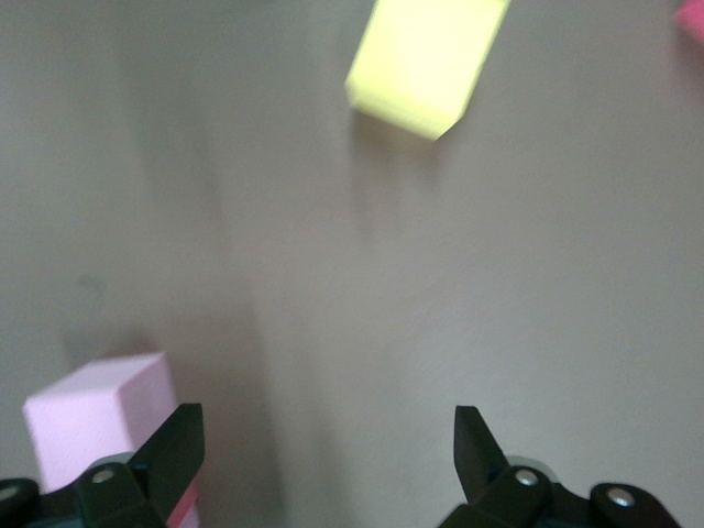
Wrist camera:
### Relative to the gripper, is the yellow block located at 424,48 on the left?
No.

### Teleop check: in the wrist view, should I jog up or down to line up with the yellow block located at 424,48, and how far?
Up by 16.7 cm.

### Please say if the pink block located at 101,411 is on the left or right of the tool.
Left.

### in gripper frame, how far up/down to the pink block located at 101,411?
Down by 3.0 cm.

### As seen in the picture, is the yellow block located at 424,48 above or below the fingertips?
Above.

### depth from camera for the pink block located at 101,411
25.0 cm.

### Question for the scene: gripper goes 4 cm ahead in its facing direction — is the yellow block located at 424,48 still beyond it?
Yes.

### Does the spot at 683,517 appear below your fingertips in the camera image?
Yes.

